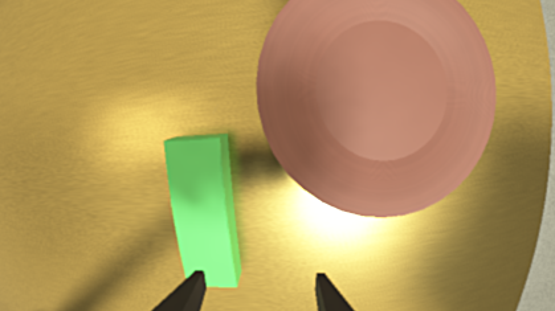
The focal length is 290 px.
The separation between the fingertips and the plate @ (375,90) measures 5.6 in.
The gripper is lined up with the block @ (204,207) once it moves 1.6 in to the left and 0.5 in up.
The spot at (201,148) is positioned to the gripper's left.
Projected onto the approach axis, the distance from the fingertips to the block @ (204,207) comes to 2.4 in.
